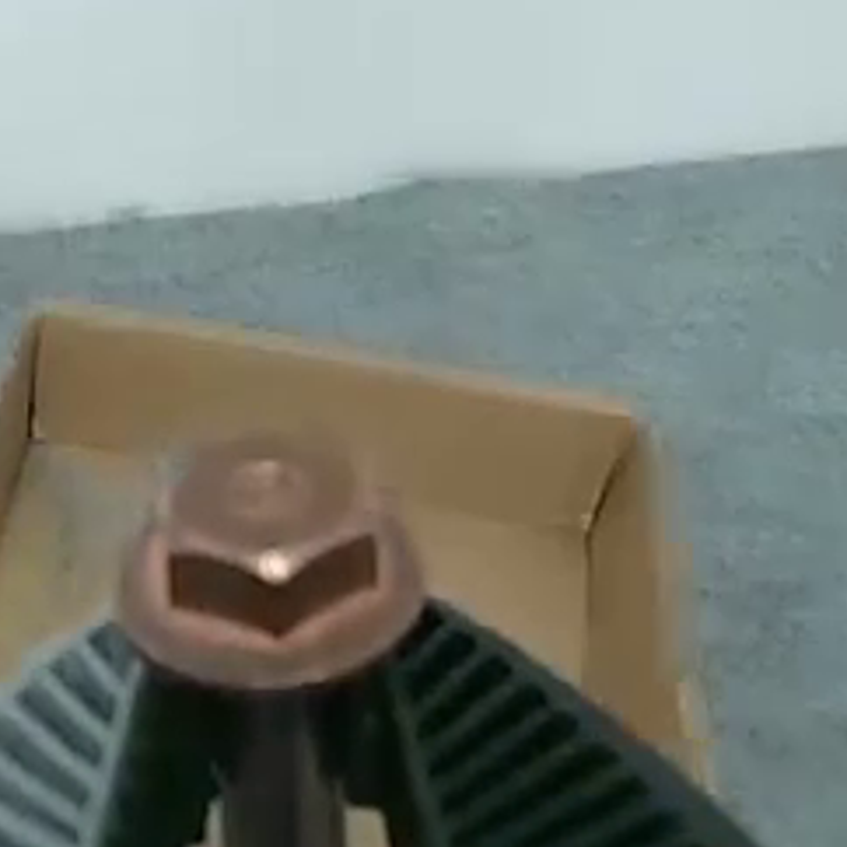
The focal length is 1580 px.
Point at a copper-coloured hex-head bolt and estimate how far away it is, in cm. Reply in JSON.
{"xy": [267, 572], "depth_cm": 10.7}
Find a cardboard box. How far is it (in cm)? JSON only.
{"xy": [526, 488], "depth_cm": 47.0}
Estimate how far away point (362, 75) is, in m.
0.604
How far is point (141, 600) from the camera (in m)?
0.112
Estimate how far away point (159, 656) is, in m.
0.110
